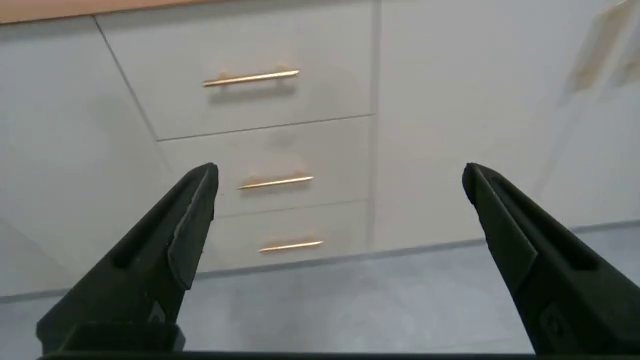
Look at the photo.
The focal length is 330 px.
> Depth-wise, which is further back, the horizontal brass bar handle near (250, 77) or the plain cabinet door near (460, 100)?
plain cabinet door
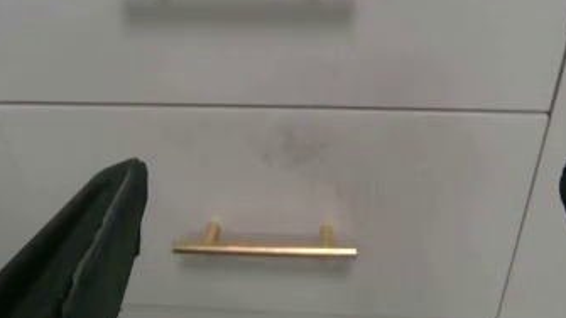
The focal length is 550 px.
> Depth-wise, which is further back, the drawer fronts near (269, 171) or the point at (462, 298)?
point at (462, 298)
